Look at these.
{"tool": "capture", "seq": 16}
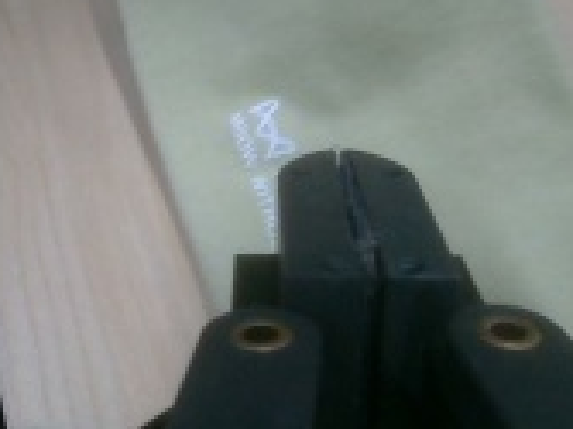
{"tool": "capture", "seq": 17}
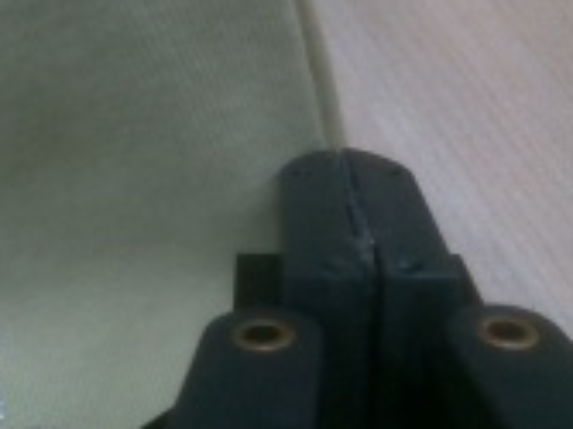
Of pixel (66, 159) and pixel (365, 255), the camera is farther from pixel (66, 159).
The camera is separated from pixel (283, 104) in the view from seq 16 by 6.0 inches.
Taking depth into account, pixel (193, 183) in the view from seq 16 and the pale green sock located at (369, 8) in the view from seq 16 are 2.0 inches apart.
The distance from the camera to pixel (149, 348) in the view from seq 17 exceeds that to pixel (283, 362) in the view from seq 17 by 1.4 inches.
